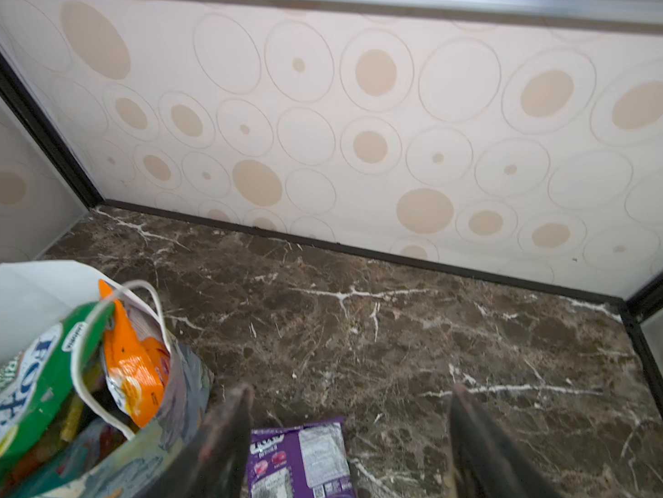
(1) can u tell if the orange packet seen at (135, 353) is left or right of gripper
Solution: left
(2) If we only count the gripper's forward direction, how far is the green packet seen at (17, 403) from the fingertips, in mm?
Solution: approx. 89 mm
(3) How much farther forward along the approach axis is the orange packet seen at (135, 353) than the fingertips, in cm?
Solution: approx. 12.8 cm
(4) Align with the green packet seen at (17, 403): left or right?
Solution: left
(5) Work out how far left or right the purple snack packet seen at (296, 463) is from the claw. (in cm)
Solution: 6.1 cm left
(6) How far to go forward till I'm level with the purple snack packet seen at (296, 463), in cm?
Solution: approx. 15.1 cm
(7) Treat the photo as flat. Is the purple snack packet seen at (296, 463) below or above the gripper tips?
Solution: below
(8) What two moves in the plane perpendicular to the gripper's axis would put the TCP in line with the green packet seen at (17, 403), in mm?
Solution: 245 mm left; 121 mm down
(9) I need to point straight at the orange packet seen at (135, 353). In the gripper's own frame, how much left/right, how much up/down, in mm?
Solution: 179 mm left; 115 mm down
